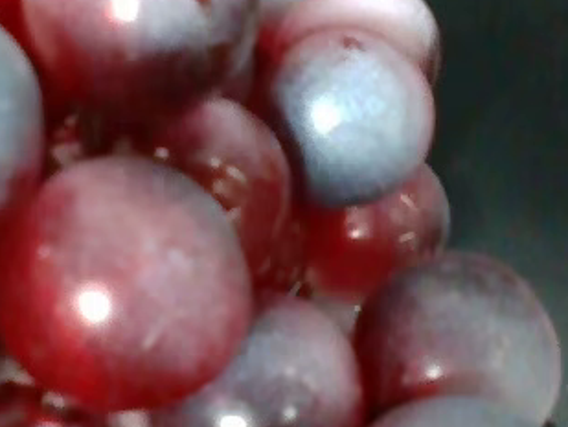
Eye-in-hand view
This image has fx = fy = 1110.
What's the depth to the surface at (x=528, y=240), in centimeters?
It's about 39.3 cm away.
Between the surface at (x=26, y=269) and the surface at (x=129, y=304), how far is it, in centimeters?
Best guess: 0.9 cm.
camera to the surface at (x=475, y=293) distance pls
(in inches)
4.1 in from the camera.
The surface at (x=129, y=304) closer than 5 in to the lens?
Yep
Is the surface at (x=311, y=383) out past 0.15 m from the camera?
Nope
